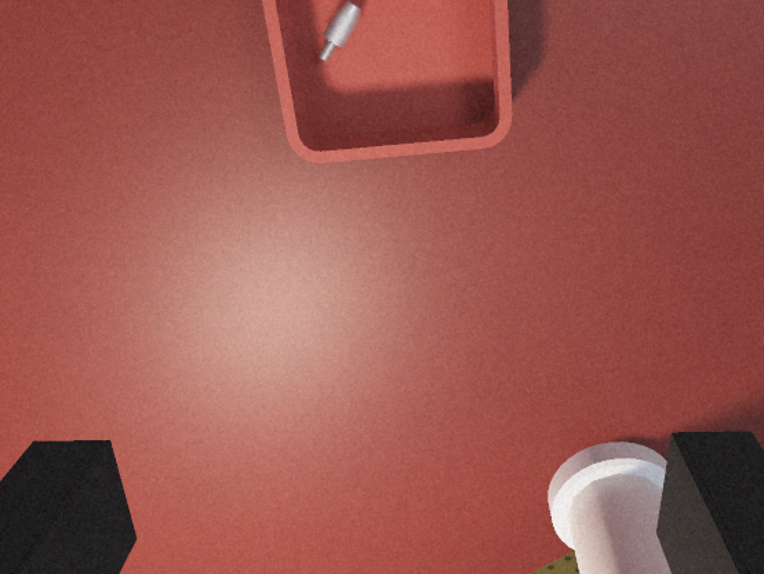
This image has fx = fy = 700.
the tray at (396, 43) separation from fingertips (cm)	28.1
fingertip offset to the plug (cm)	4.0 to the left, then 5.4 up, then 26.5 forward
offset from gripper axis to the point at (80, 112) (cm)	18.5 to the left, then 1.0 up
